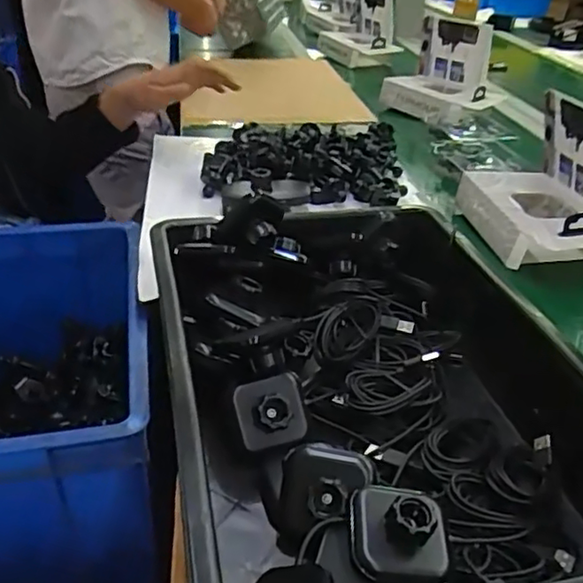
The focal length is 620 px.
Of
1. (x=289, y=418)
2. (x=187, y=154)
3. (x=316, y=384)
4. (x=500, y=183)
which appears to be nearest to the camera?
(x=289, y=418)

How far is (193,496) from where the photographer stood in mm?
302

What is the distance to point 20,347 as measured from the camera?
34.16 inches

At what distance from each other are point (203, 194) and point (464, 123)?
1.733 ft

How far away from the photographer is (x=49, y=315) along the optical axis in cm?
86.7

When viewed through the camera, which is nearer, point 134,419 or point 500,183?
point 134,419

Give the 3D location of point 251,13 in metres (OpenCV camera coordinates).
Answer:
(-0.102, -0.717, 1.647)

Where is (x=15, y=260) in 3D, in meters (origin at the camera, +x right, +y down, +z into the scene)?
(-0.373, -0.041, 0.847)

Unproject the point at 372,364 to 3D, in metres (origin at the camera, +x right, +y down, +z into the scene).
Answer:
(0.065, 0.059, 0.488)

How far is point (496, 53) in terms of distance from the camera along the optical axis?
2144 millimetres

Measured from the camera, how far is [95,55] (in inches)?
48.51

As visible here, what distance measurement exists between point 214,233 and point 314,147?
1.315 feet

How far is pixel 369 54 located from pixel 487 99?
491 mm

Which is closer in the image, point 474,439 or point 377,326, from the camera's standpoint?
point 474,439

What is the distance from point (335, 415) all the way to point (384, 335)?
0.091 m

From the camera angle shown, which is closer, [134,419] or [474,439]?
[474,439]

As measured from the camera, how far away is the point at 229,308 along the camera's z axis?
0.493 meters

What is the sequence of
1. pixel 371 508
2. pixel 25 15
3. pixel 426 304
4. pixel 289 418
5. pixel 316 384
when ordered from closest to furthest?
1. pixel 371 508
2. pixel 289 418
3. pixel 316 384
4. pixel 426 304
5. pixel 25 15

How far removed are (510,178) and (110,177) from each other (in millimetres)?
877

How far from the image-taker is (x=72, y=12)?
3.968 feet

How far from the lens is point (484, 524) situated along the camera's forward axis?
36.5cm

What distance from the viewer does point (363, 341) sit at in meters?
0.487

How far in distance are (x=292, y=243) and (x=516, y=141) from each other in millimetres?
648
